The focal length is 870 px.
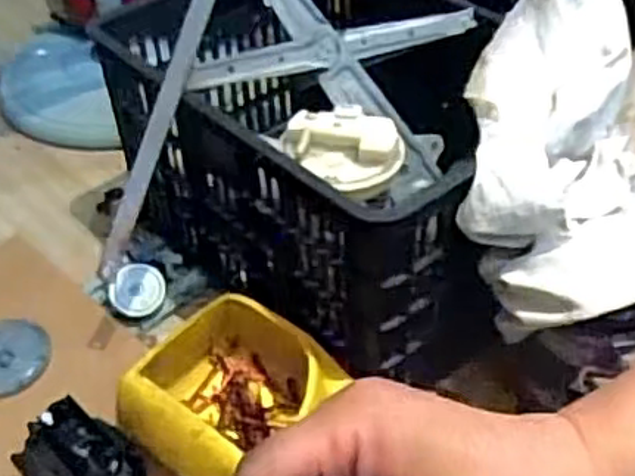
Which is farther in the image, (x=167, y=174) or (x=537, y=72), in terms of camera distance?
(x=167, y=174)

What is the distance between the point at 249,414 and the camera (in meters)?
0.866

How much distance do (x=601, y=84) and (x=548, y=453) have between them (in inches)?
26.09

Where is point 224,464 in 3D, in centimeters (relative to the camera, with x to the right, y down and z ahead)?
(-8.0, 19.6, 74.9)

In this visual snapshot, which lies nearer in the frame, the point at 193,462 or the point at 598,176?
the point at 193,462

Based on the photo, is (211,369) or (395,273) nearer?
(395,273)

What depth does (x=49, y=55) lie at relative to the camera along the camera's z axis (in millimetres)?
1444

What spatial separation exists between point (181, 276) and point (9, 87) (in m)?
0.544

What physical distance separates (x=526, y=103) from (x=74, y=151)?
0.724 metres

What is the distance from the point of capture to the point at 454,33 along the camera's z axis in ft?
3.105

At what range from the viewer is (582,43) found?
2.975 ft

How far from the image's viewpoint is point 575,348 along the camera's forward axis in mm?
796

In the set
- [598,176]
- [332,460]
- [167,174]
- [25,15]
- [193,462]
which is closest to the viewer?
[332,460]

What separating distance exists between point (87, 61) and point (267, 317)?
0.667m

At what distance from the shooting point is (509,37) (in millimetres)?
914

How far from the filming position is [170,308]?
1041mm

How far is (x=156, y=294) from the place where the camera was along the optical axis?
1037 millimetres

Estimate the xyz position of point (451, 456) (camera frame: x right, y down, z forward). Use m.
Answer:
(0.041, 0.067, 0.267)

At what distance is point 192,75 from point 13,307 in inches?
14.10

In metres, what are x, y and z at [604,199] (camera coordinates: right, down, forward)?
(0.269, -0.036, 0.831)

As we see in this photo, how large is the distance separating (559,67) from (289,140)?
0.941 ft

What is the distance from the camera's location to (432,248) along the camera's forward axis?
31.50 inches

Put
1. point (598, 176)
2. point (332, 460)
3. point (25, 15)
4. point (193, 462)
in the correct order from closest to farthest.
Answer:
point (332, 460) < point (193, 462) < point (598, 176) < point (25, 15)
